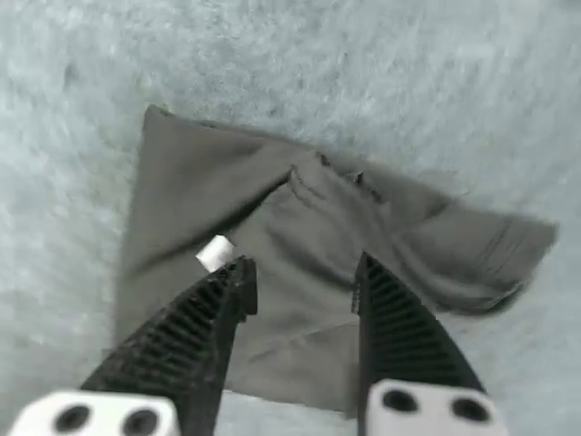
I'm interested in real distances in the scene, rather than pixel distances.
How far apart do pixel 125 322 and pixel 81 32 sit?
0.153 meters

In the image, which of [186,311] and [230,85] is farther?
[230,85]

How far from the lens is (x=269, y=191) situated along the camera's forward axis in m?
0.215

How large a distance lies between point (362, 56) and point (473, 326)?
0.520 feet

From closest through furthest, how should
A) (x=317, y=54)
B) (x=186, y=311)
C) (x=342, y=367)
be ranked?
(x=186, y=311) < (x=317, y=54) < (x=342, y=367)

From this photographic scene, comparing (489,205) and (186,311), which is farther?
(489,205)

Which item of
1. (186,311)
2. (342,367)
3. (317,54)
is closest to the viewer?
(186,311)

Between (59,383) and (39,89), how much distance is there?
0.171 m

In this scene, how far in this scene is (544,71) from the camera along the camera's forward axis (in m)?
0.194

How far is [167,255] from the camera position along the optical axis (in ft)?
0.741

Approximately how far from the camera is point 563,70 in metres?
0.193

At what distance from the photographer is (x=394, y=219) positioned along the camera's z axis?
0.216 metres

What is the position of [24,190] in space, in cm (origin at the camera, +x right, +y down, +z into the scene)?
(-13.6, -1.1, 21.6)

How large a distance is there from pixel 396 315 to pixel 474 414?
0.103ft

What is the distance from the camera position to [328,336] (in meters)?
0.236

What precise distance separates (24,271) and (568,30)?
30.1 centimetres

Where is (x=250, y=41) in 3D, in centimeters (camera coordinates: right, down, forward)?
(-1.6, -8.0, 19.3)

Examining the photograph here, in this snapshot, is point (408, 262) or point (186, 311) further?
point (408, 262)

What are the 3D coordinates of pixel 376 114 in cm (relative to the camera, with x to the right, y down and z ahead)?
(4.4, -4.7, 20.1)

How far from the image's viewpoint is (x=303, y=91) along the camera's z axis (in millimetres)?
199

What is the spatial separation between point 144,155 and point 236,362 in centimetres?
12.9

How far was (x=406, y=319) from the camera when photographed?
103 millimetres

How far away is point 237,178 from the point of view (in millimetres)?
212
